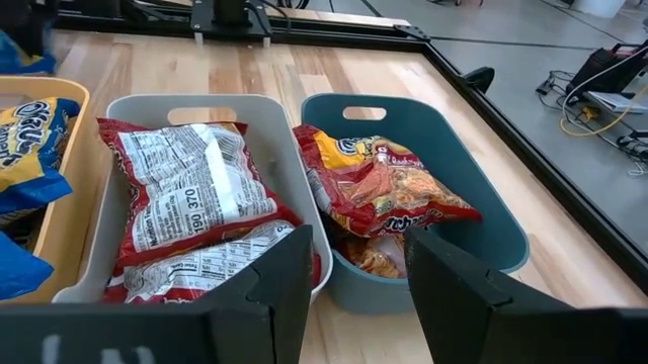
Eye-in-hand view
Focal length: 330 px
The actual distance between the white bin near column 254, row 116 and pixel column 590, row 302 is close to 36.6 cm.
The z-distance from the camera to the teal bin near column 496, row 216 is 26.4 cm.
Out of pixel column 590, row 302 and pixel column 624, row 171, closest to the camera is pixel column 590, row 302.
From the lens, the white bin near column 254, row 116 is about 31.8 cm away.
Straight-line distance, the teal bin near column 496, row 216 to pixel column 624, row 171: 308.7 cm.
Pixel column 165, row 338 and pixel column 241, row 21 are 63.1 cm apart.
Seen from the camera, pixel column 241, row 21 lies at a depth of 57.3 cm.
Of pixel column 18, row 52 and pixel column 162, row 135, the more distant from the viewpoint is pixel column 18, row 52.
